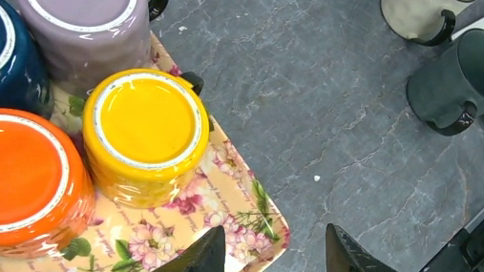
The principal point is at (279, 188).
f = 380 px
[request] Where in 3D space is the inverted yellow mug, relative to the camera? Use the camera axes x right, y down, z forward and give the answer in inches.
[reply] (-3.5, -1.5, 9.8)
